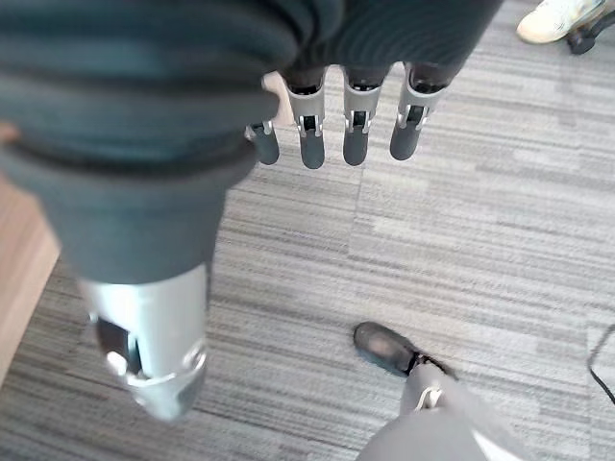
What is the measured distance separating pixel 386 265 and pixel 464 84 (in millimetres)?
476

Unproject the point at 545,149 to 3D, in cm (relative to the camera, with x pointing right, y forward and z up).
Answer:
(52.0, 62.6, 19.9)

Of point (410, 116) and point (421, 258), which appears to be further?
point (421, 258)

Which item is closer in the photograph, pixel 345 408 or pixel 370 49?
pixel 370 49

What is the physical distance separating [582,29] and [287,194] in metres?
0.83

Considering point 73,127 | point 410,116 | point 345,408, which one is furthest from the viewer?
point 345,408

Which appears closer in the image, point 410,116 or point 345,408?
point 410,116

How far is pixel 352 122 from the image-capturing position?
16.0 cm

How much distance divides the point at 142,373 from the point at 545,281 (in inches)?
26.29

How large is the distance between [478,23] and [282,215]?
0.52 metres

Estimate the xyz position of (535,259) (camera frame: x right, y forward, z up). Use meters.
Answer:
(0.437, 0.549, -0.025)

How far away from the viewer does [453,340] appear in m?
0.51

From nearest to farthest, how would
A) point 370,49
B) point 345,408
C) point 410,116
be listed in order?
point 370,49 → point 410,116 → point 345,408

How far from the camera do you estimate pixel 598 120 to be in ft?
2.13

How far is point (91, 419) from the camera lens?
0.48m

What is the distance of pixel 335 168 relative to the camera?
62.0 cm

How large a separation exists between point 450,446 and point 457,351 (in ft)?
1.22

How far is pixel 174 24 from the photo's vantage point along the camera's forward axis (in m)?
0.04

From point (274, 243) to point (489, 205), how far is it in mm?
420

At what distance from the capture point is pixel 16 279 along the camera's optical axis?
0.53 meters

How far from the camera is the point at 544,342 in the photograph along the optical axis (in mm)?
505

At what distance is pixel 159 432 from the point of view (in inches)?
18.78

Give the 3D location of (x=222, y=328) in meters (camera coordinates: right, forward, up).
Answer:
(-0.122, 0.523, -0.144)
